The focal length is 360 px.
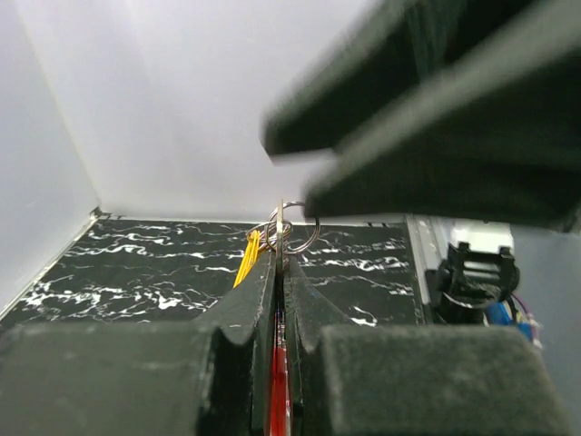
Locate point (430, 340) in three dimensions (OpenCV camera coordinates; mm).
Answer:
(14, 11, 33)

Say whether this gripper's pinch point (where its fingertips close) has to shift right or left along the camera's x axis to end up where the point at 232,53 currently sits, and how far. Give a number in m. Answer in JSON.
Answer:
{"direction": "left", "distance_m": 0.087}

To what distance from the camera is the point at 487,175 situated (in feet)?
0.337

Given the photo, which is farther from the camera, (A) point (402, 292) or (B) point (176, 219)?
(B) point (176, 219)

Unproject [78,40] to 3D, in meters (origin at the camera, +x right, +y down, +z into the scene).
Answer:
(-0.383, -0.335, 0.655)

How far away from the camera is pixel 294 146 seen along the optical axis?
0.115m

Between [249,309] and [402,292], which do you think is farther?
[402,292]

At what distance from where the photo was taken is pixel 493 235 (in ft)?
1.419

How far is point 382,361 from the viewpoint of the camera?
1.24 inches

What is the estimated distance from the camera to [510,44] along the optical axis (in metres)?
0.077

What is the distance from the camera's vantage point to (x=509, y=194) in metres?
0.106

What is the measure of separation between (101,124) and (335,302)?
61.0cm

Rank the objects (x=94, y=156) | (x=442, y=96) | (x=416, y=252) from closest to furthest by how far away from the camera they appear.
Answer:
(x=442, y=96) < (x=416, y=252) < (x=94, y=156)

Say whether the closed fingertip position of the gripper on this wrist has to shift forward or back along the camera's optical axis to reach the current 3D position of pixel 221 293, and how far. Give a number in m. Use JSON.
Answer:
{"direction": "forward", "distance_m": 0.469}

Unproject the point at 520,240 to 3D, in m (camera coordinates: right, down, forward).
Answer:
(0.447, 0.037, 0.665)

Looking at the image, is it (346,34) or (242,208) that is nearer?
(346,34)

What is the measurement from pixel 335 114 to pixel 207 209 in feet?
2.475

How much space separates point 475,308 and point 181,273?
49.1 centimetres

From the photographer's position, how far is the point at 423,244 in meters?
0.676

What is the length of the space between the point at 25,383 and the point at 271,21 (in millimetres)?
644

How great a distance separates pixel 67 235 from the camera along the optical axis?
31.04 inches

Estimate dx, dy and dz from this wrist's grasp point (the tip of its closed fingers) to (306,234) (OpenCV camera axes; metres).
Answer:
(0.048, 0.011, 0.585)

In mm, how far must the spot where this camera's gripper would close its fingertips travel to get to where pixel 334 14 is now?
539

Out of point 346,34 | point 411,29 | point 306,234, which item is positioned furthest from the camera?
point 306,234

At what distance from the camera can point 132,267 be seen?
696mm

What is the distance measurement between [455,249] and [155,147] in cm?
61.7

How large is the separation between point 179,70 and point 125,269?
1.285ft
